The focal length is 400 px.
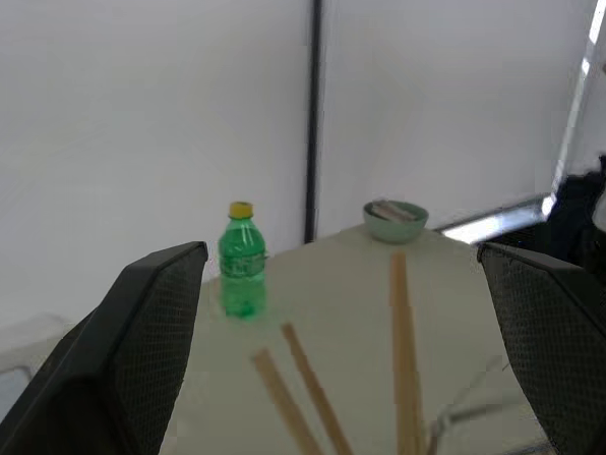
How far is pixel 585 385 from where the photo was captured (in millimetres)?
66

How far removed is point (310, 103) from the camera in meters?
0.92

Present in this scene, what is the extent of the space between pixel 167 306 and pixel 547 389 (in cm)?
7.4

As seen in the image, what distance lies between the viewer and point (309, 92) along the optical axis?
0.91 metres

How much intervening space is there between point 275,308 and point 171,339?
0.51 m

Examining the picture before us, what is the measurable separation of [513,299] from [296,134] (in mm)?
875

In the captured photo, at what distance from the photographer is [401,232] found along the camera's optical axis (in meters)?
0.78

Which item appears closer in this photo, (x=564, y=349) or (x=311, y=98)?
(x=564, y=349)

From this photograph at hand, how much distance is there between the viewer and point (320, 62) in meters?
0.88

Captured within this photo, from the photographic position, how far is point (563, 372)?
0.232 ft

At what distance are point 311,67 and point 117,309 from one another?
2.916 feet

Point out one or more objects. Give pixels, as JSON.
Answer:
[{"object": "chopstick tops", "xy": [402, 327]}]

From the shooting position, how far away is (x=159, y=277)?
75mm

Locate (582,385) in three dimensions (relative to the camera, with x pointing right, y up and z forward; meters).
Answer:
(0.047, -0.026, 0.066)

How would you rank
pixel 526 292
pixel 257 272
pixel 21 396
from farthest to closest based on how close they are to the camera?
pixel 257 272, pixel 526 292, pixel 21 396

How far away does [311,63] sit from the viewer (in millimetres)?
874

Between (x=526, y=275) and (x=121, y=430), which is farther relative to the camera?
(x=526, y=275)

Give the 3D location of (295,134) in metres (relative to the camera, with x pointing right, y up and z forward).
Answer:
(-0.018, 0.212, 0.928)
